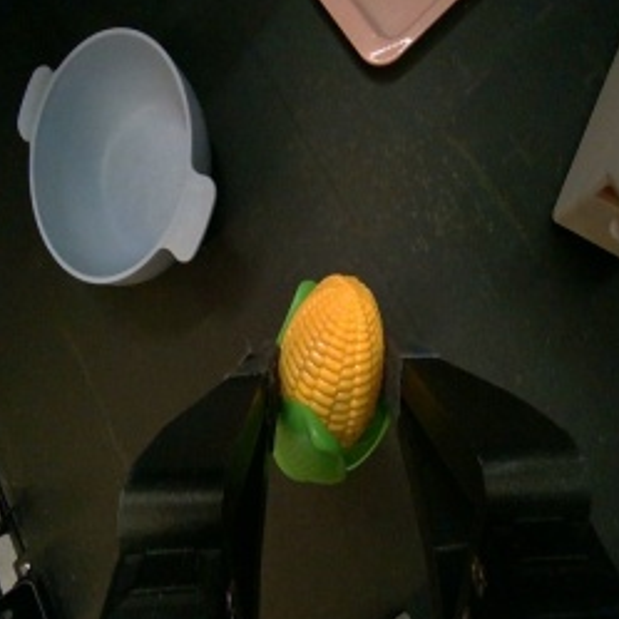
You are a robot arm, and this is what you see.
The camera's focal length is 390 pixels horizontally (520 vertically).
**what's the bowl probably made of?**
It looks like smooth molded plastic, though it could be something similar like silicone.

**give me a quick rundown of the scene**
A toy-like ear of corn with green husk leaves sits between two black gripper fingers over a dark surface. A pale blue-gray bowl is at upper left and the corner of a pinkish tray shows at the top. Part of a light-colored boxy object is cut off at the right edge.

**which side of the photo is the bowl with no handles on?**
The bowl is on the left, but it does have handles, two flat tabs on its rim.

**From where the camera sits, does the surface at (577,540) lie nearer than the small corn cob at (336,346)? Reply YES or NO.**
YES

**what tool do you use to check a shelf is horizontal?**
a spirit level

